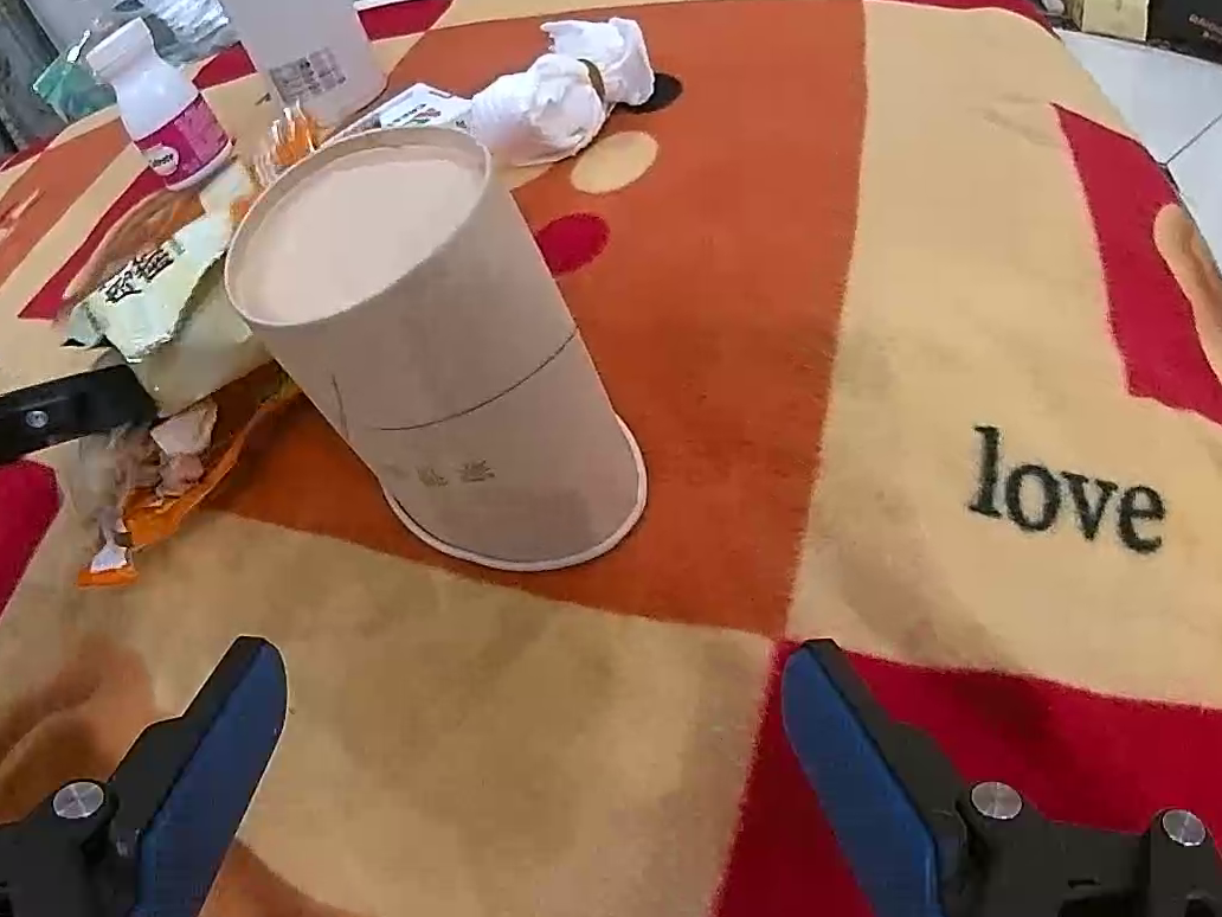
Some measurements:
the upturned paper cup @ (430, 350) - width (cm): 4.9
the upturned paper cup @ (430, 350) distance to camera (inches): 4.6
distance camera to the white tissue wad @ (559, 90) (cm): 23.6
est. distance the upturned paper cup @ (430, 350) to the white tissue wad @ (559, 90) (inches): 6.5
